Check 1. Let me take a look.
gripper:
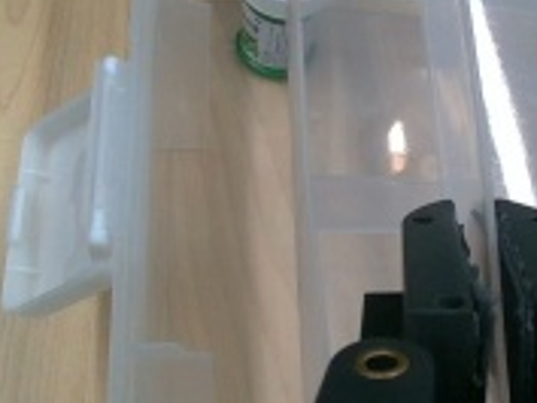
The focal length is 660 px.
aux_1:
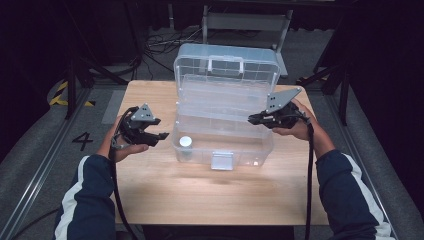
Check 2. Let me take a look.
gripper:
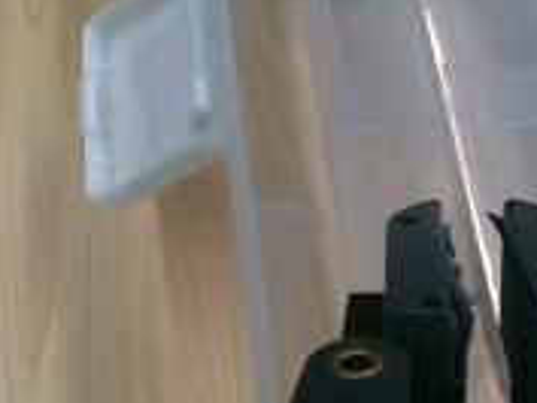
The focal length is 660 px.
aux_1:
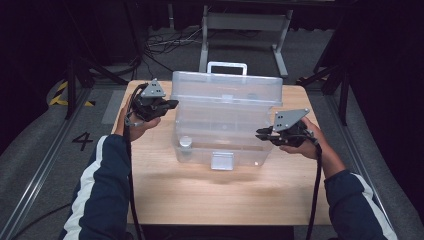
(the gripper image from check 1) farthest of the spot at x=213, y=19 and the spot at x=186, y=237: The spot at x=213, y=19.
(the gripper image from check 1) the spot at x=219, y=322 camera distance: 27.8 cm.
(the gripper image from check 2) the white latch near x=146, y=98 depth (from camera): 21.2 cm.
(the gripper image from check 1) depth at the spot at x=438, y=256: 9.2 cm.
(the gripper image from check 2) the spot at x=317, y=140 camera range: 29.1 cm.
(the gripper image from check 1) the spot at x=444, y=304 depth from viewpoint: 8.1 cm.
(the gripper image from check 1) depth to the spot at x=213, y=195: 30.5 cm.
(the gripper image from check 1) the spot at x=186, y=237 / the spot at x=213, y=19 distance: 12.3 cm.
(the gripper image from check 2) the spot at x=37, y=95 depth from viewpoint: 28.6 cm.
